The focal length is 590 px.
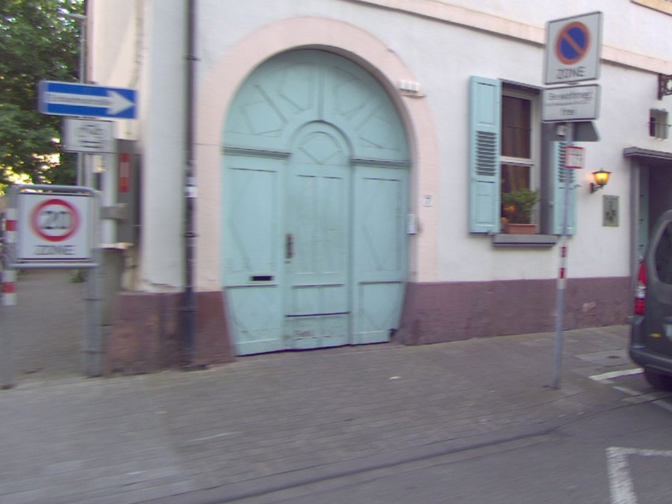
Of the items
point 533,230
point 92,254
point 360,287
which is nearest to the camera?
point 92,254

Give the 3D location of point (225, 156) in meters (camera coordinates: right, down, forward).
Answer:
(-1.15, -0.97, 6.39)

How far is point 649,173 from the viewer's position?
9.63 metres

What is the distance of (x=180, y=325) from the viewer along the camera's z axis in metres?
6.04

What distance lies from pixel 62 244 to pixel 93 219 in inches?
15.4

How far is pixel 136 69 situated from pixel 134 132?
602mm

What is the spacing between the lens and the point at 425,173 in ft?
23.6

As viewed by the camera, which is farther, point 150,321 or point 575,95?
point 150,321

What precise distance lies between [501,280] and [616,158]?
291cm

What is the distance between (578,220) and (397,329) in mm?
3306

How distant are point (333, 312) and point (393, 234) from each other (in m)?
1.19

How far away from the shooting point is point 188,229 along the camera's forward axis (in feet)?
20.0

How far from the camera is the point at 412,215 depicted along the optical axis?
7.18 metres

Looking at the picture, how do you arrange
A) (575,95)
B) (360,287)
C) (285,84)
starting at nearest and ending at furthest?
(575,95), (285,84), (360,287)

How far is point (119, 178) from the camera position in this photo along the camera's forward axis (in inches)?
243

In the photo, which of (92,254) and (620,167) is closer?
(92,254)

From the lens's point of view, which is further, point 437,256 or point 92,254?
point 437,256

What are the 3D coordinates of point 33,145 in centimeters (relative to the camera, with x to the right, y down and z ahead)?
(-801, -277, 1682)

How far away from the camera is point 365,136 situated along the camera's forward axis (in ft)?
23.3

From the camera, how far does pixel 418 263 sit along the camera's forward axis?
7.20 metres

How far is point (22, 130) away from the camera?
1675 cm

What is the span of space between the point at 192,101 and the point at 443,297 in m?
3.64

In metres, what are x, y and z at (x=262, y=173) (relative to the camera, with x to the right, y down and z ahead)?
(-0.79, -0.83, 6.58)
